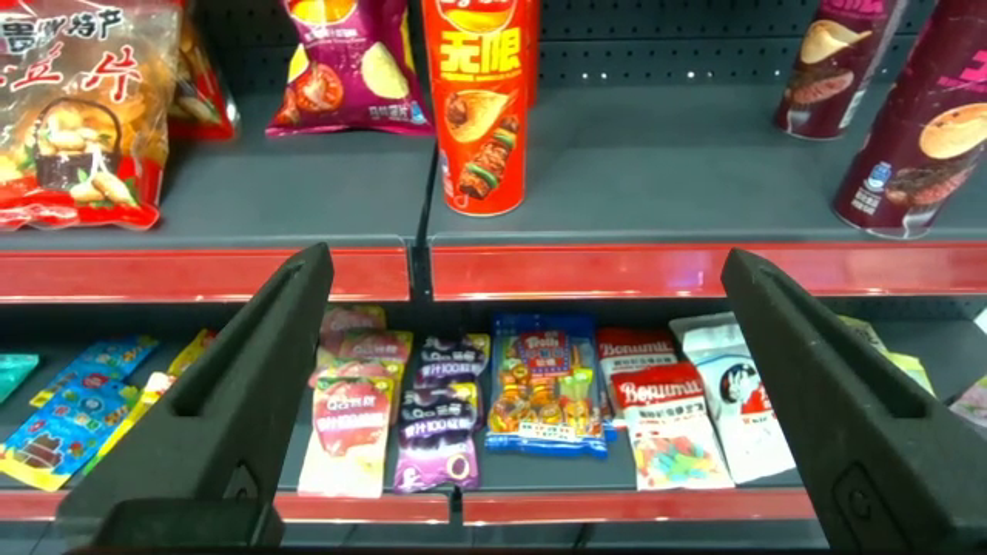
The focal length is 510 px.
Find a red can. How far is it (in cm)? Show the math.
Pixel: (481, 100)
Edge pixels: (435, 107), (526, 107)
Span in pixels = 526 − 435 = 91 px
Actual span ≈ 6.2 cm
Depth = focal length × actual span ÷ span in pixels = 510 × 6.2 ÷ 91 = 34.7 cm
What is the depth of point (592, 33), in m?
0.553
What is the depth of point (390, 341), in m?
0.789
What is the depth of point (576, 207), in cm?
39.7
